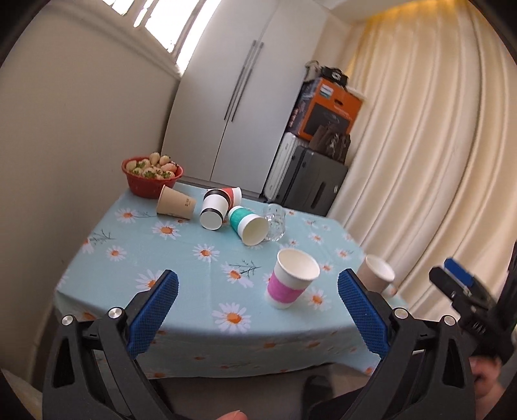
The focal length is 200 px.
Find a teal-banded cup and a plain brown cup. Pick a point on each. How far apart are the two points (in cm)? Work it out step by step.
Teal-banded cup: pixel (248, 224), depth ≈ 43.8 cm
Plain brown cup: pixel (176, 203), depth ≈ 42.9 cm
Offset in the image plane ≈ 17.4 cm
Depth offset = 43.8 - 42.9 = 0.9 cm
Distance = √(offset in the image plane² + depth offset²) = √(17.4² + 0.9²) = 17.4 cm
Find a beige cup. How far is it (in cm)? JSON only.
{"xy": [376, 273], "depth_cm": 40.4}
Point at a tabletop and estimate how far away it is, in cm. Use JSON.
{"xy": [181, 258], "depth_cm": 35.0}
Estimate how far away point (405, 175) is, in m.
0.927
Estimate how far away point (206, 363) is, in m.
0.290
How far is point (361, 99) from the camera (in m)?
1.323
